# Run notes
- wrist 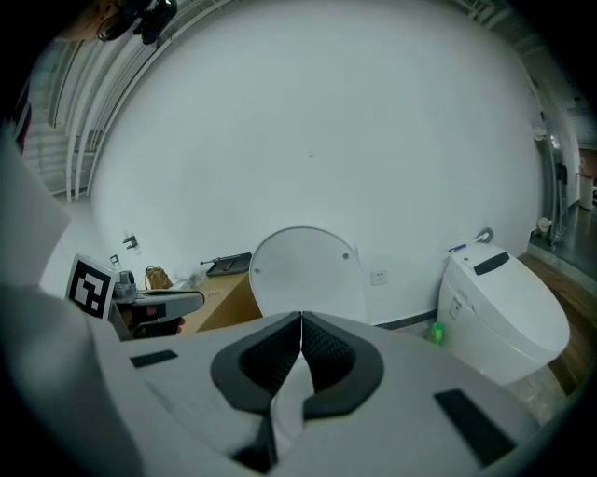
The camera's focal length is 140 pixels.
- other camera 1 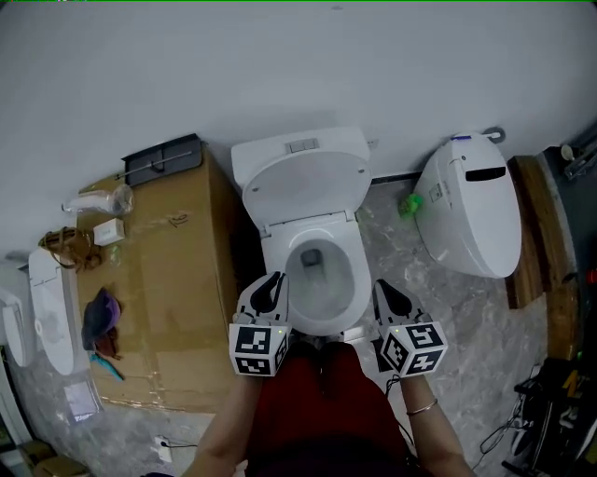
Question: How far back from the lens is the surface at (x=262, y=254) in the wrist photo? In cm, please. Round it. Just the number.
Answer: 42

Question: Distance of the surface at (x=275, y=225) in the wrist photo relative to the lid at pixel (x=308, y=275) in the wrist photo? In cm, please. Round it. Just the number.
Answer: 30

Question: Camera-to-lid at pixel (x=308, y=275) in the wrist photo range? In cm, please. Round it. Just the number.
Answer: 41

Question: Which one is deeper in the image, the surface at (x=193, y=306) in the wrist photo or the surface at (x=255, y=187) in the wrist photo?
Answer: surface at (x=255, y=187) in the wrist photo

